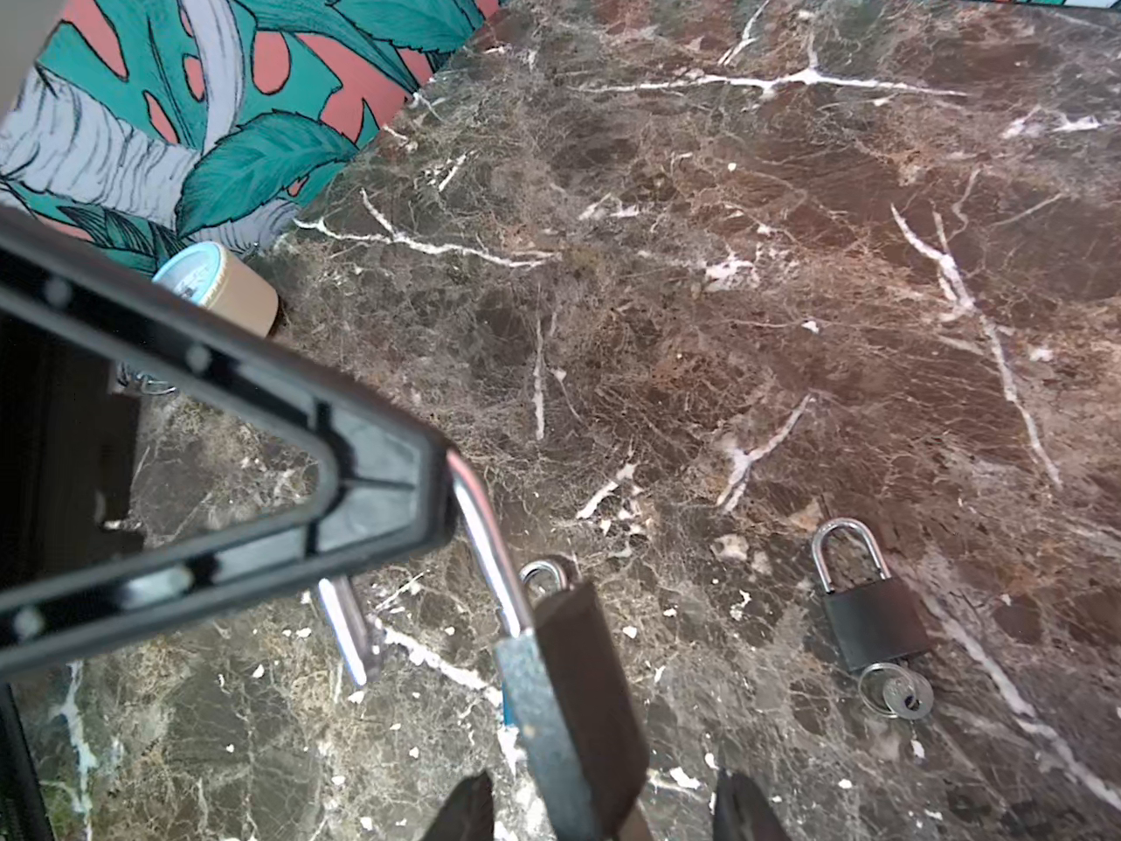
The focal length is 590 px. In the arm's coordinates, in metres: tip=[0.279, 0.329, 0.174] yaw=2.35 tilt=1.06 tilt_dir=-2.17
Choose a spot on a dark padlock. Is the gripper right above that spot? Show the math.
Dark padlock: at (575, 707)
Going straight down, the gripper lands at: (591, 806)
Gap right in the image ~ 0.006 m (measured in the arm's xy plane; from this camera angle, the point appears left of the landing spot)
Gap up in the image ~ 0.009 m
Image right, in the arm's axes = (cos(yaw), sin(yaw)) = (cos(2.35), sin(2.35)) = (-0.703, 0.711)
Image up, in the arm's axes = (-sin(yaw), cos(yaw)) = (-0.711, -0.703)
Move = gap right * image right + gap up * image up = 0.006 * (-0.703, 0.711) + 0.009 * (-0.711, -0.703) = (-0.011, -0.002) m
New position = tip + move = (0.279, 0.329) + (-0.011, -0.002) = (0.268, 0.327) m
Distance to move = sqrt((-0.011)**2 + (-0.002)**2) = 0.011 m
Lined up (within 0.02 m)? 0.011 < 0.02, so yes
